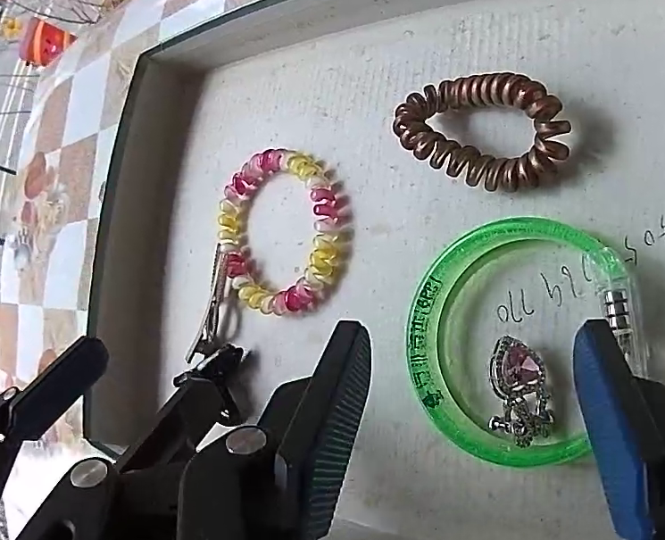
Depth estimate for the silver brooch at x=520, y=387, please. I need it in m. 0.150 meters
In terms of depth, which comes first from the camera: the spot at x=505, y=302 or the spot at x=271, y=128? The spot at x=505, y=302
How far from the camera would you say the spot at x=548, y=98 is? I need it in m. 0.146 meters
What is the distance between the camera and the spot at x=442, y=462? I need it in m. 0.173 meters
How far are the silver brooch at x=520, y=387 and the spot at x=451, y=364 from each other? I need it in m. 0.029 meters
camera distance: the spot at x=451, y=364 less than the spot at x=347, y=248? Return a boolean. True
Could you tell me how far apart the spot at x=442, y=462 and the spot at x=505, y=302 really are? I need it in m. 0.058 meters
